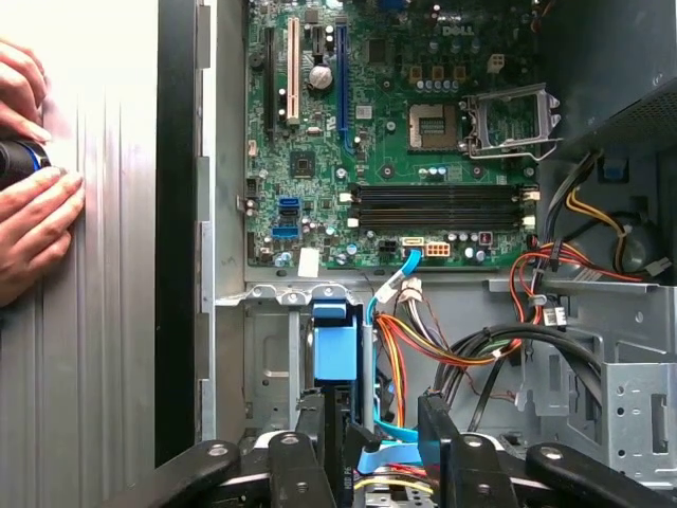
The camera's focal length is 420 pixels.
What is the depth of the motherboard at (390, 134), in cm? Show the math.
True span ≈ 24.7 cm
Edge pixels: (248, 134), (548, 134)
Span in pixels = 548 − 248 = 300 px
Depth = focal length × true span / span in pixels = 420 × 24.7 / 300 = 34.6 cm
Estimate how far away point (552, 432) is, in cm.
33.2
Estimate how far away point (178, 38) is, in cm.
20.2
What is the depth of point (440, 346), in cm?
32.1
